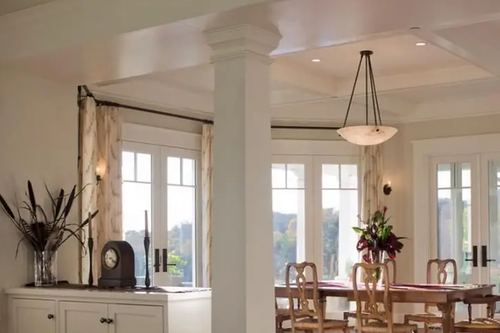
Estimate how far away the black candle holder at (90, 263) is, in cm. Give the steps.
Endpoints: (90, 236), (90, 286)
Actual size: about 35.7 cm
Apparent size = 286 - 236 = 50 px
Focal length: about 770 px
Depth = focal length * actual size / apparent size = 770 * 35.7 / 50 = 549.8 cm
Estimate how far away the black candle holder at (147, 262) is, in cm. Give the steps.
Endpoints: (147, 229), (147, 288)
Actual size: about 38.3 cm
Apparent size = 288 - 229 = 59 px
Depth = focal length * actual size / apparent size = 770 * 38.3 / 59 = 499.8 cm
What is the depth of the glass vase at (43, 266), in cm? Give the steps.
Endpoints: (45, 251), (45, 286)
Actual size: about 24.9 cm
Apparent size = 286 - 251 = 35 px
Depth = focal length * actual size / apparent size = 770 * 24.9 / 35 = 547.8 cm
